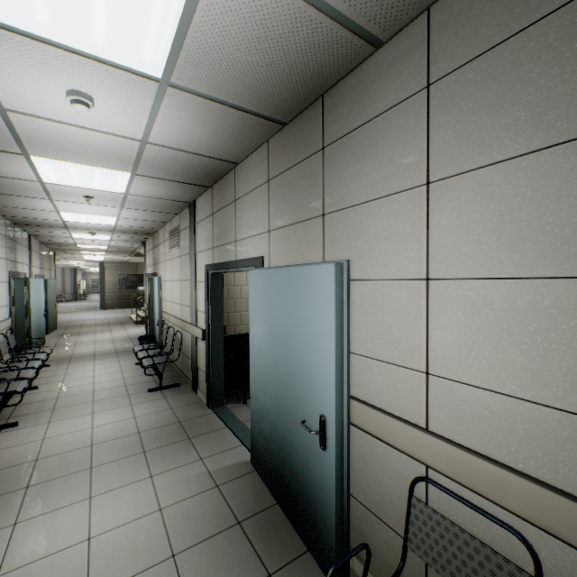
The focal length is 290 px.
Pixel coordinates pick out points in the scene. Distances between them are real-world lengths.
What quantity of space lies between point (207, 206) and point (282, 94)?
255 cm

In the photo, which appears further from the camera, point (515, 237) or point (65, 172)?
point (65, 172)

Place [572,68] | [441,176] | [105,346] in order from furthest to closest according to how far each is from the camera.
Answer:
[105,346] > [441,176] > [572,68]

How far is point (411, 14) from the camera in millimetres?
1463

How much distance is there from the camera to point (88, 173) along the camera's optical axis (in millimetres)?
3590

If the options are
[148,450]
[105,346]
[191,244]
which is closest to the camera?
[148,450]

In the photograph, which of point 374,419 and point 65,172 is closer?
point 374,419

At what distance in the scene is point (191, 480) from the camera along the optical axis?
2811mm

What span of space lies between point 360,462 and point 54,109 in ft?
11.3

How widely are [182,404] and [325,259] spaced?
3.72 m

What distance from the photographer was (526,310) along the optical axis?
3.75ft

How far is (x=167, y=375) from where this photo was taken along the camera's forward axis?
5945mm

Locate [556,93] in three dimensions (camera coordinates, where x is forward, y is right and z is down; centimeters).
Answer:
(105, 98, -71)

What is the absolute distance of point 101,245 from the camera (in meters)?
10.9

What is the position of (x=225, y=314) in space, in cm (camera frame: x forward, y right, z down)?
(527, -115, 47)

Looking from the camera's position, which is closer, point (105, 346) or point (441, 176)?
point (441, 176)

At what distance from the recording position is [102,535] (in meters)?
2.21

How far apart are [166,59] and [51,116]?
4.36 feet

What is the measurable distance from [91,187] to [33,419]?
3.40 meters

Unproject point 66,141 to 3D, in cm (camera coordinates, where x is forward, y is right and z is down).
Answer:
(277, -214, -141)

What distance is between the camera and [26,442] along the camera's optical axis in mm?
3510

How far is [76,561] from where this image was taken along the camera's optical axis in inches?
79.3

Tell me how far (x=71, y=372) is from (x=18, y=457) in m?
3.38
